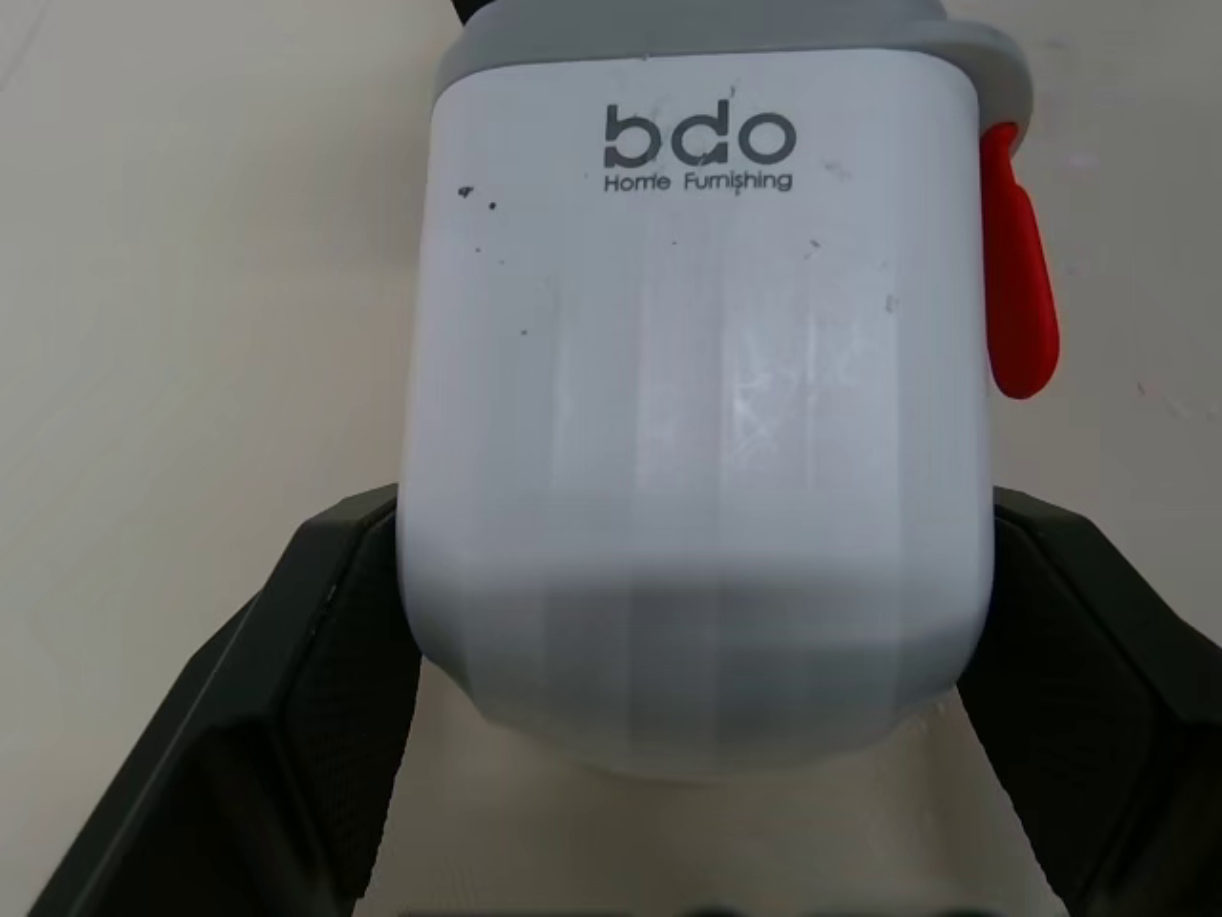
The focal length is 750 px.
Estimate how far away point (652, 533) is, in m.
0.067
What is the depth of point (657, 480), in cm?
6.8
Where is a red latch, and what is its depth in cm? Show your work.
Location: (1024, 335)
Edges: (1012, 124), (1026, 397)
Apparent span = sqrt((1026 - 1012)^2 + (397 - 124)^2) = 273 px
Real span ≈ 3.1 cm
Depth = focal length * real span / apparent span = 750 * 3.1 / 273 = 8.5 cm
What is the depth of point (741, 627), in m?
0.066
